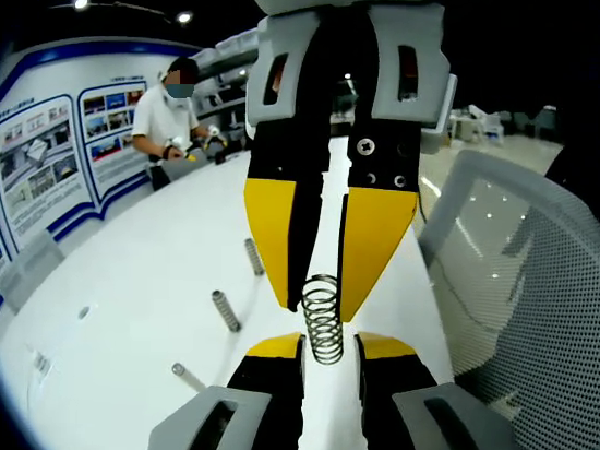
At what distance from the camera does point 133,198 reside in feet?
6.312

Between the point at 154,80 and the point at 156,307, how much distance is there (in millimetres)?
2889

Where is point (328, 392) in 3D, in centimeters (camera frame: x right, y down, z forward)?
(2.1, 14.7, 16.3)

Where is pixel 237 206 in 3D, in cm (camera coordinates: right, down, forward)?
(-17.0, -4.8, 60.8)

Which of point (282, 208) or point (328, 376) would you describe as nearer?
point (282, 208)

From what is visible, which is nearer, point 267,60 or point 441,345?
point 267,60

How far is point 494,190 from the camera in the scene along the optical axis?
0.648 feet

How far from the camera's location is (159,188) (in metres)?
1.317

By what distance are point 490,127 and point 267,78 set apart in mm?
6427

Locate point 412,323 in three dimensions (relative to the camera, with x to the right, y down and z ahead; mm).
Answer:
(117, 105, 207)

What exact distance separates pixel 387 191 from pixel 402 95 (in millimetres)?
33

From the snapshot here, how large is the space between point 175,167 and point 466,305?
1.551m

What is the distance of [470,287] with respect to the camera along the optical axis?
0.739 feet

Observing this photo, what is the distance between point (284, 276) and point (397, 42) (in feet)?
0.305

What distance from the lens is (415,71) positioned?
0.059 meters

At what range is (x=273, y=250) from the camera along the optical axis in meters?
0.077

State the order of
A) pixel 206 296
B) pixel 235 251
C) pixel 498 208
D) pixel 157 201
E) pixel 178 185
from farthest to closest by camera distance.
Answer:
pixel 178 185 > pixel 157 201 > pixel 235 251 > pixel 206 296 > pixel 498 208

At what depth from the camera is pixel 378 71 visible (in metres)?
0.061

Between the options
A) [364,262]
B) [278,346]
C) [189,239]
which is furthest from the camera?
[189,239]

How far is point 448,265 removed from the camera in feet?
0.916

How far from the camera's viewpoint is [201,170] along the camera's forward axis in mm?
1355

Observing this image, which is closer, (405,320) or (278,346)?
(278,346)
